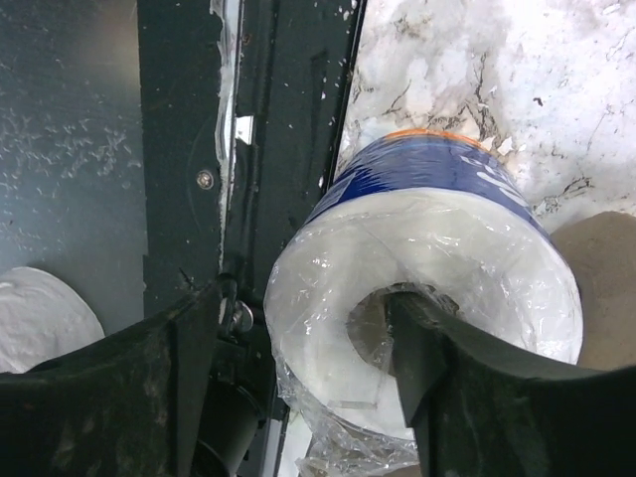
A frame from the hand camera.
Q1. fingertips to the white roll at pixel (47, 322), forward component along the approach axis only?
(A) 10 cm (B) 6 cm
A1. B

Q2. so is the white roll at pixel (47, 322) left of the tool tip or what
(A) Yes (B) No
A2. A

